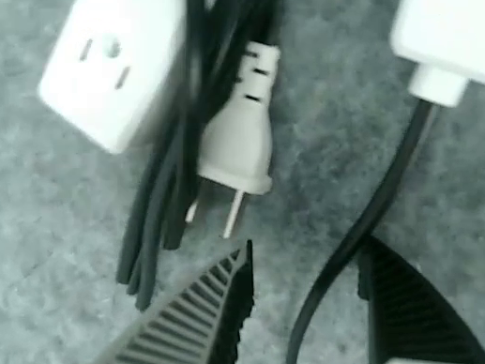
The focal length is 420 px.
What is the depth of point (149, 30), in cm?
10.7
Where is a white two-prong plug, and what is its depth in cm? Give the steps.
Position in the image: (236, 141)
Opposite edges: (231, 231), (242, 55)
Size in pixels = √((242 − 231)² + (231 − 55)²) = 176 px
Actual size ≈ 5.2 cm
Distance = focal length × actual size / size in pixels = 420 × 5.2 / 176 = 12.4 cm
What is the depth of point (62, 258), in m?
0.160
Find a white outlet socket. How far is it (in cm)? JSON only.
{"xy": [105, 62], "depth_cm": 11.1}
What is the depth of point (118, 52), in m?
0.110
